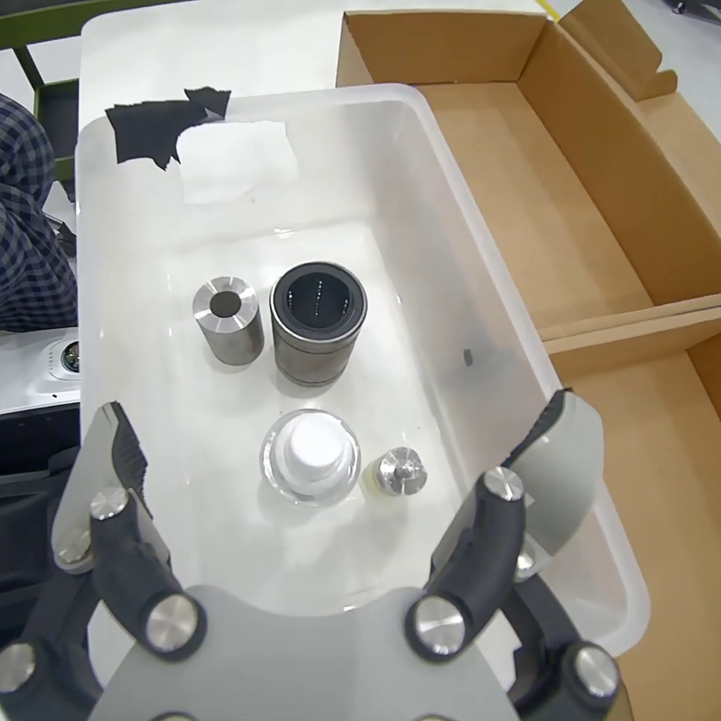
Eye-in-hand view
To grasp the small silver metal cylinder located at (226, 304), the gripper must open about 3.3 centimeters.
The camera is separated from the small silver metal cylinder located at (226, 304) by 21.5 centimeters.
